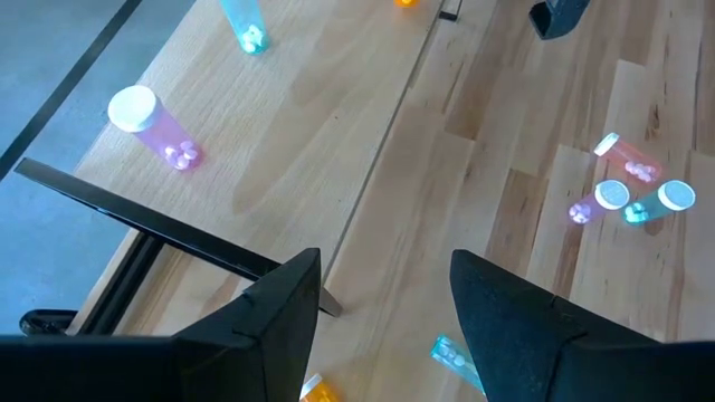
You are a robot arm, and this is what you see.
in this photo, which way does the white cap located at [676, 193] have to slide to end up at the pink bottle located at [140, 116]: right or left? left
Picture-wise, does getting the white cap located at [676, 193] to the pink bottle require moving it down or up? up
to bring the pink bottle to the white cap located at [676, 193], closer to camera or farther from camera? farther
